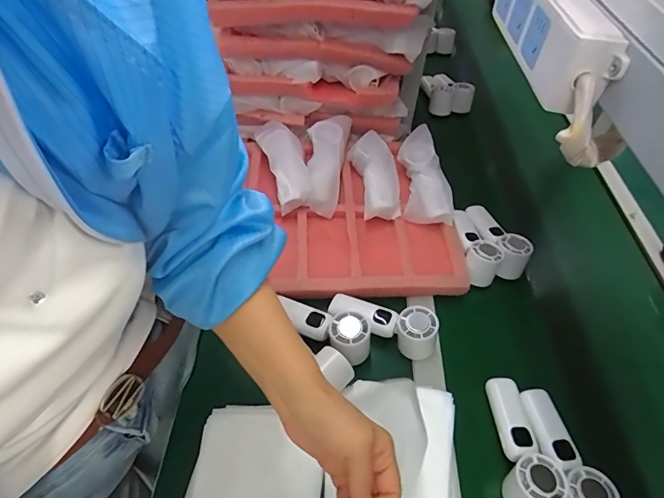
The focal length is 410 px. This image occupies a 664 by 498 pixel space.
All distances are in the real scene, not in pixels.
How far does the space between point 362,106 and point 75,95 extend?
62.4cm

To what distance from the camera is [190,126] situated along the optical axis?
0.823 feet

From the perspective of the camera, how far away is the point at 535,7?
283 millimetres

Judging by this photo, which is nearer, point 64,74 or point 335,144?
point 64,74

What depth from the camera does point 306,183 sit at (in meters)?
0.679

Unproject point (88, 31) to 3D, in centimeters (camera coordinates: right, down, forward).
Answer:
(-9.6, -8.6, 17.0)

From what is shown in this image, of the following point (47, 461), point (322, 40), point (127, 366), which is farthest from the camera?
point (322, 40)

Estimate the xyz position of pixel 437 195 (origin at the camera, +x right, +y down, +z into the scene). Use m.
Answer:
(0.183, -0.092, 0.704)

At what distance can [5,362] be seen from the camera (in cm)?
22.0

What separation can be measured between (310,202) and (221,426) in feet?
1.170

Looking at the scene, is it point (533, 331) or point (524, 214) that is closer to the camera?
point (533, 331)

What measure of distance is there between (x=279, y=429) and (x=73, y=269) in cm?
35.0

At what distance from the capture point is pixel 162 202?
277 millimetres

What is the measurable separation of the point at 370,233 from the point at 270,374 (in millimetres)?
384

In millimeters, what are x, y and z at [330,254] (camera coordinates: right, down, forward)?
(-2, 9, 662)

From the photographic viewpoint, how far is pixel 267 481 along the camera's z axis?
492mm

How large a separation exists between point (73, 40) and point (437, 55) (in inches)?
50.12

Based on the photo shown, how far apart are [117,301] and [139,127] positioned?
14.2cm

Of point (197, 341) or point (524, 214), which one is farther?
point (524, 214)

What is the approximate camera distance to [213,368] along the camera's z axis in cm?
53.3

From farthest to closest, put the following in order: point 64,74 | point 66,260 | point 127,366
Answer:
point 127,366 → point 66,260 → point 64,74

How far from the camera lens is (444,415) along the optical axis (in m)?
0.487

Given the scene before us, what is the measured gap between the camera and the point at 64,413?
32.6 cm
